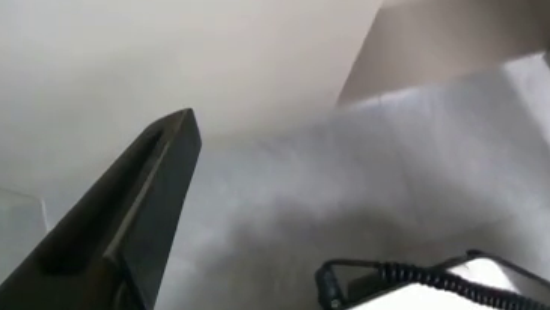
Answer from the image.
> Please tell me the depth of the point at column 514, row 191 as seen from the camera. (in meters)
about 0.800 meters
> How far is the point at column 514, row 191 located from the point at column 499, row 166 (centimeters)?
about 5.1 centimeters
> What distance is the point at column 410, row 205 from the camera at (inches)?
about 31.2 inches
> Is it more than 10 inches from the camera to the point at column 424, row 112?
yes
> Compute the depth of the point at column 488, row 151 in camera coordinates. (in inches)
about 32.0 inches
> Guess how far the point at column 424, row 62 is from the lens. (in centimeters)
about 70.9 centimeters
